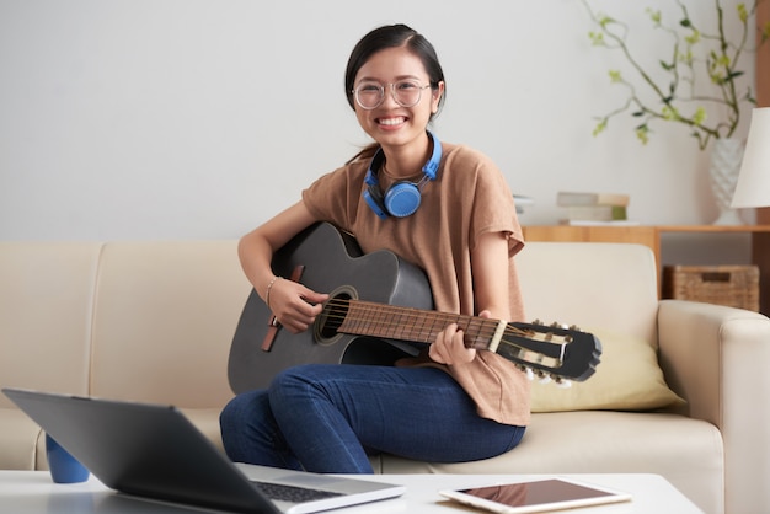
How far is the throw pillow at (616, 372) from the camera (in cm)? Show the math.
Edges: (531, 406), (685, 402)
Actual size ≈ 35.7 cm
Size in pixels = √((685 − 531)² + (406 − 402)²) = 154 px
Focal length ≈ 1030 px
Depth = focal length × actual size ÷ size in pixels = 1030 × 35.7 ÷ 154 = 238.8 cm
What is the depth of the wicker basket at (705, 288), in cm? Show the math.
Edges: (662, 290), (760, 290)
Actual size ≈ 31.4 cm
Size in pixels = 760 − 662 = 98 px
Depth = focal length × actual size ÷ size in pixels = 1030 × 31.4 ÷ 98 = 330.0 cm
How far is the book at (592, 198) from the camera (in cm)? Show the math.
Edges: (556, 198), (629, 198)
Actual size ≈ 23.3 cm
Size in pixels = 629 − 556 = 73 px
Depth = focal length × actual size ÷ size in pixels = 1030 × 23.3 ÷ 73 = 328.8 cm
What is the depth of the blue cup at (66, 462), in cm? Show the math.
Edges: (45, 441), (88, 479)
Actual size ≈ 7.5 cm
Size in pixels = √((88 − 45)² + (479 − 441)²) = 57 px
Depth = focal length × actual size ÷ size in pixels = 1030 × 7.5 ÷ 57 = 135.5 cm
